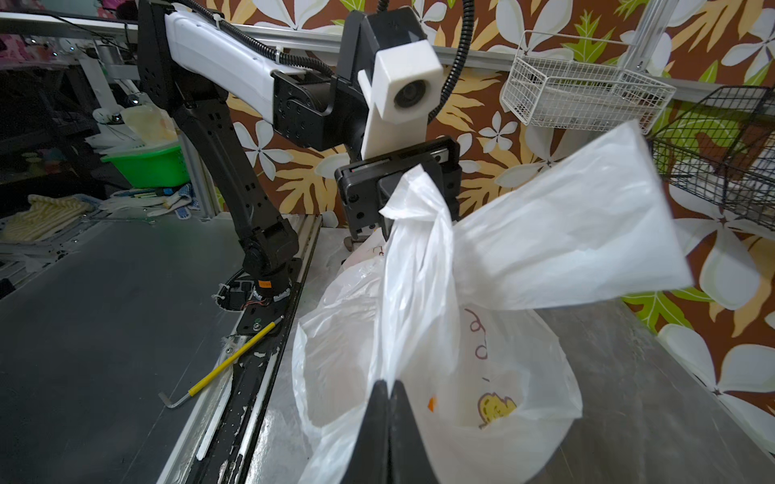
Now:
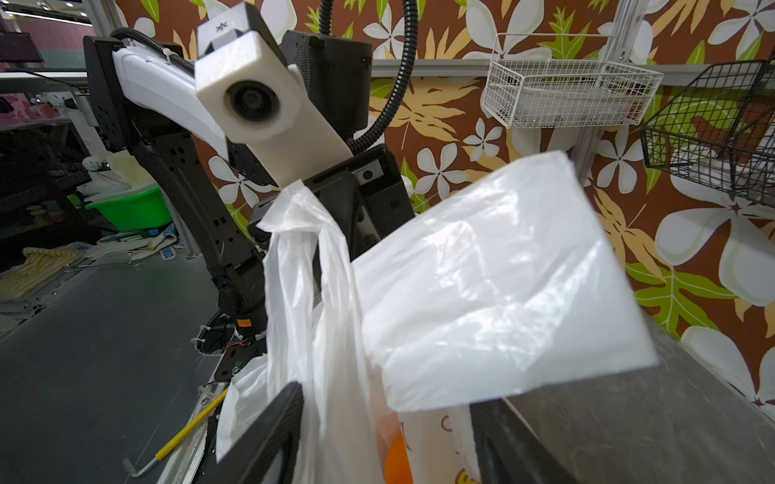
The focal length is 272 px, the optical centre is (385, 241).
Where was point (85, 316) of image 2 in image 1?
[107, 266]
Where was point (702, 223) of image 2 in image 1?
[692, 232]
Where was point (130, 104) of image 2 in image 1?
[176, 66]
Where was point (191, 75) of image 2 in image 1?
[246, 43]
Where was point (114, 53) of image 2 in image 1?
[166, 16]
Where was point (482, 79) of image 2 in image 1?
[504, 73]
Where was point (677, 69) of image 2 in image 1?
[690, 85]
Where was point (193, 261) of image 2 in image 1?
[208, 224]
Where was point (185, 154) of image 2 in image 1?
[221, 119]
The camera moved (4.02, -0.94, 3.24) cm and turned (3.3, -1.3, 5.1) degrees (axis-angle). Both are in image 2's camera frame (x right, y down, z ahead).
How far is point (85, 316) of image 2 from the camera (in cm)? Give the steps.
Same point in image 1: (107, 266)
Lens distortion: small
With the camera's turn undone = (107, 266) rotated by (-3.3, 1.3, -5.1) degrees = (121, 305)
Parallax in x = 121 - 85 = 36 px
Pixels from centre = 121 - 385 = -264 px
Depth = (focal length × move right - pixels from centre × move ahead) / parallax = (272 × 4.02 - (-264) × 3.24) / 36 = (1093.44 - (-855.36)) / 36 = 1948.8 / 36 = 54.1 cm
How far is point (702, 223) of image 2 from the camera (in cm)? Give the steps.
Same point in image 1: (692, 232)
Lens distortion: small
With the camera's turn undone = (692, 232) rotated by (-3.3, 1.3, -5.1) degrees = (704, 219)
Parallax in y = 219 - 223 = -4 px, too small to triangulate
Estimated depth ≈ 46.7 cm
